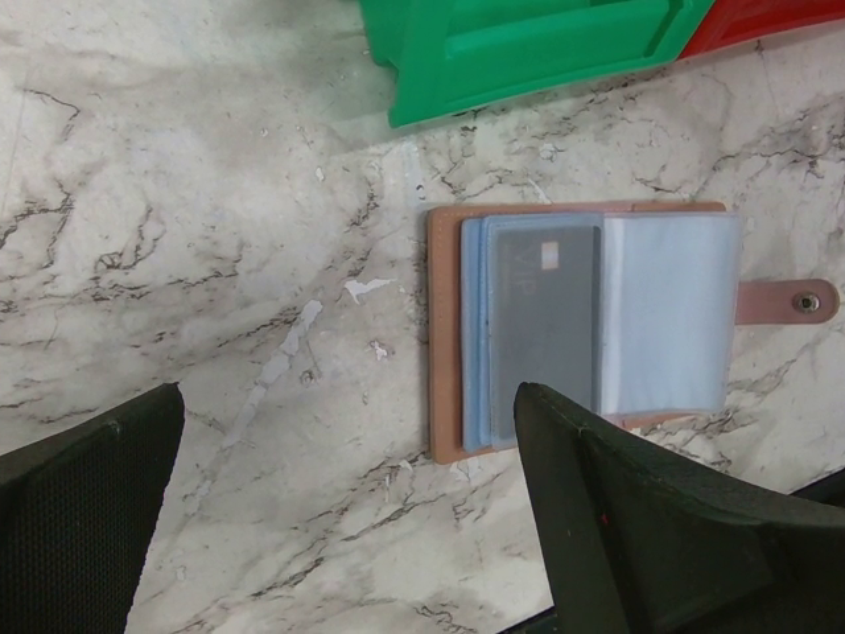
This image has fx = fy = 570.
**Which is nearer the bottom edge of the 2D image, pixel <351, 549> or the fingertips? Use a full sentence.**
Pixel <351, 549> is closer to the bottom edge than the fingertips.

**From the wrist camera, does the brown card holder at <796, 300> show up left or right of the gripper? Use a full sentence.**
The side of the gripper that the brown card holder at <796, 300> is on is the right.

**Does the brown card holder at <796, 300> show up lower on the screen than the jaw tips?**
No.

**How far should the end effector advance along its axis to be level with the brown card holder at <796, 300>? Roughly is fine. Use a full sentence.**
Only counting the approach direction, the brown card holder at <796, 300> is forward of the fingertip plane by 10 centimeters.

